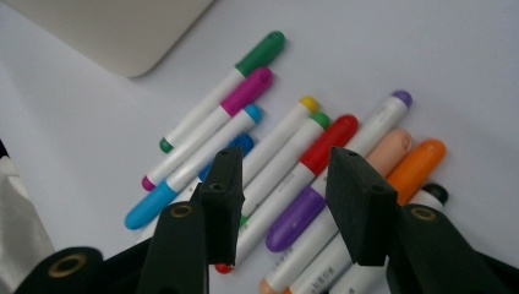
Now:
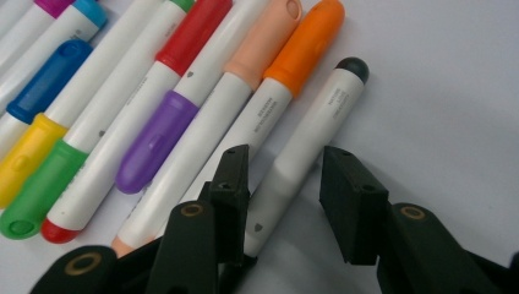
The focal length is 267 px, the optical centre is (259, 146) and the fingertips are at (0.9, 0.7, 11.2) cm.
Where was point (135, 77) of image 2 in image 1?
[283, 171]
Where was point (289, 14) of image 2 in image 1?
[402, 146]
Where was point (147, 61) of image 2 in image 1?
[293, 161]
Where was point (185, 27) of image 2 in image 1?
[323, 142]
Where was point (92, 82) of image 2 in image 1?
[253, 168]
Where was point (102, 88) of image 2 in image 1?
[260, 174]
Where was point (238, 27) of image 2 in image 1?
[361, 149]
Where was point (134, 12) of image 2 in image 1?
[286, 123]
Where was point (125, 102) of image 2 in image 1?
[275, 187]
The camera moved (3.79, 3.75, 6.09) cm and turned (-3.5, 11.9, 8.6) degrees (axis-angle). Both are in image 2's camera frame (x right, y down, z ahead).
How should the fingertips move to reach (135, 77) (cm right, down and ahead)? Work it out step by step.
Match in image 1: (283, 171)
Lens distortion: small
Corrected for the turn = (283, 171) rotated by (3.5, -11.9, -8.6) degrees = (230, 155)
Parallax in x = 230 − 135 = 95 px
Pixels from centre = 230 − 259 = -29 px
Depth = (focal length × move right − pixels from centre × move ahead) / parallax = (267 × 3.79 − (-29) × 6.09) / 95 = (1011.93 − (-176.61)) / 95 = 1188.54 / 95 = 12.5 cm
Right of the camera = (x − centre x) × depth / focal length = (135 − 259) × 12.5 / 267 = -5.8 cm
Down from the camera = (y − centre y) × depth / focal length = (77 − 146) × 12.5 / 267 = -3.2 cm
From the fingertips = (right, down, depth) − fingertips = (-5.8, -3.2, 12.5) − (0.9, 0.7, 11.2) = (-6.7, -3.9, 1.3) cm
If I closed now, would that point be between the fingertips? no
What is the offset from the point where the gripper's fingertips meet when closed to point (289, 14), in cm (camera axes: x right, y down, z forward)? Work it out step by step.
Match in image 1: (402, 146)
Lens distortion: small
Corrected for the turn = (402, 146) rotated by (3.5, -11.9, -8.6) degrees = (335, 115)
Parallax in y = 115 − 14 = 101 px
Pixels from centre = 115 − 146 = -31 px
Depth = (focal length × move down − pixels from centre × move ahead) / parallax = (267 × 3.75 − (-31) × 6.09) / 101 = (1001.25 − (-188.79)) / 101 = 1190.04 / 101 = 11.8 cm
Right of the camera = (x − centre x) × depth / focal length = (289 − 259) × 11.8 / 267 = 1.3 cm
Down from the camera = (y − centre y) × depth / focal length = (14 − 146) × 11.8 / 267 = -5.8 cm
From the fingertips = (right, down, depth) − fingertips = (1.3, -5.8, 11.8) − (0.9, 0.7, 11.2) = (0.4, -6.5, 0.6) cm
If I closed now, would that point be between the fingertips? no
